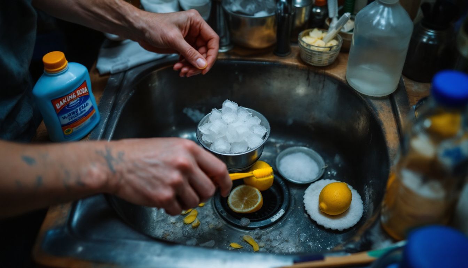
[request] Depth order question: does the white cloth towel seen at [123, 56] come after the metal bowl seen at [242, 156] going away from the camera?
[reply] Yep.
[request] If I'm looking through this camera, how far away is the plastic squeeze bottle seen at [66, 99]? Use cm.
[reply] 72.4 cm.
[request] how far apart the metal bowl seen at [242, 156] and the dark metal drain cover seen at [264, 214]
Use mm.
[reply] 122 mm.
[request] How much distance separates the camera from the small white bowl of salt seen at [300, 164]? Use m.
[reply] 0.894 m.
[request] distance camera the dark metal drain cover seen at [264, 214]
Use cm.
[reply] 82.5 cm.
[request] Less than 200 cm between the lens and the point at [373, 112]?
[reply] Yep.
